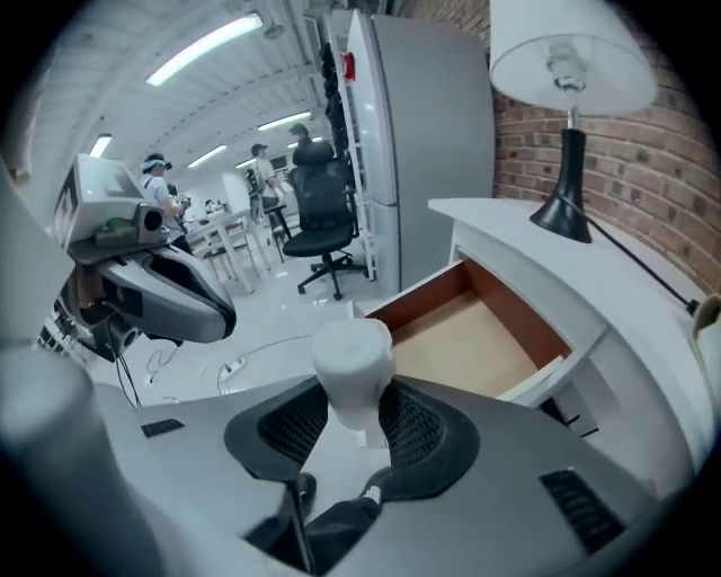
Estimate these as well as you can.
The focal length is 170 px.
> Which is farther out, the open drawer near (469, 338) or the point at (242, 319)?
Farther: the point at (242, 319)
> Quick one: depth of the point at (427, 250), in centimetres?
It's roughly 77.8 cm from the lens.
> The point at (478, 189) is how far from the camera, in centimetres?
The depth is 62.5 cm.
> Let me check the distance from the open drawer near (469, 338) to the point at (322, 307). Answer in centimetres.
About 107.7 cm apart.
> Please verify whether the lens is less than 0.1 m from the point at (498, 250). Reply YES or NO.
NO
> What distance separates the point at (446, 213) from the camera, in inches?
Looks like 10.2 in.
